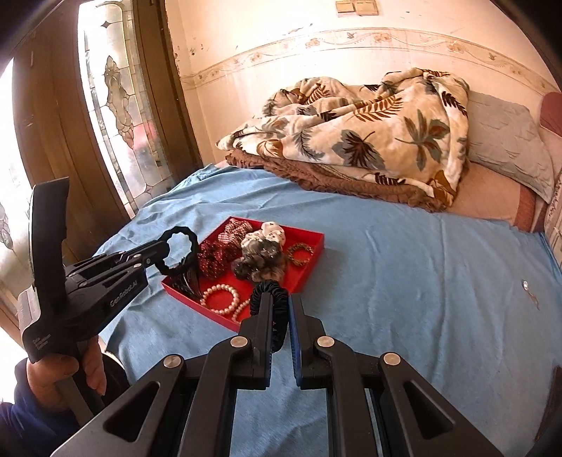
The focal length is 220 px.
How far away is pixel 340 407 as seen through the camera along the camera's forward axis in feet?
0.151

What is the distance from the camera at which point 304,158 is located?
1.965ft

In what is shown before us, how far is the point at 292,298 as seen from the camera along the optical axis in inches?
4.52

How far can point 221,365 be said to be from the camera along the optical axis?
64 mm

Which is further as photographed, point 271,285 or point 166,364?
point 271,285

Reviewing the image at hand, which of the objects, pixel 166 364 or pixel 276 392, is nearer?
pixel 166 364

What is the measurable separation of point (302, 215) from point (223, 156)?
3.278 feet

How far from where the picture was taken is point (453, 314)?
0.251 m

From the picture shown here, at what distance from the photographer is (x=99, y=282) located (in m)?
0.122

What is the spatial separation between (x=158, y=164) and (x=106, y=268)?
3.699 feet

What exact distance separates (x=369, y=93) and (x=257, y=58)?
0.567m

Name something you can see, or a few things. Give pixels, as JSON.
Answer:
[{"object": "dark band", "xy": [281, 306]}, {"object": "red tray", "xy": [296, 275]}, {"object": "black scrunchie", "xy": [177, 234]}, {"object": "black band", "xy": [177, 255]}]

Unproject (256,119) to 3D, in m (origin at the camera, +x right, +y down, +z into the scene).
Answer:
(-0.085, -0.508, 0.786)

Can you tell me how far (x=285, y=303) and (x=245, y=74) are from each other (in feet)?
3.793

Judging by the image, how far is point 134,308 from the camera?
338 mm

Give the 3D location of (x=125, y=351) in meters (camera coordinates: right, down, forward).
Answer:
(-0.277, 0.198, 0.284)

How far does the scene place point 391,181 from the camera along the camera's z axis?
0.507 metres

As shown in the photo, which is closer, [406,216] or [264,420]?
[264,420]
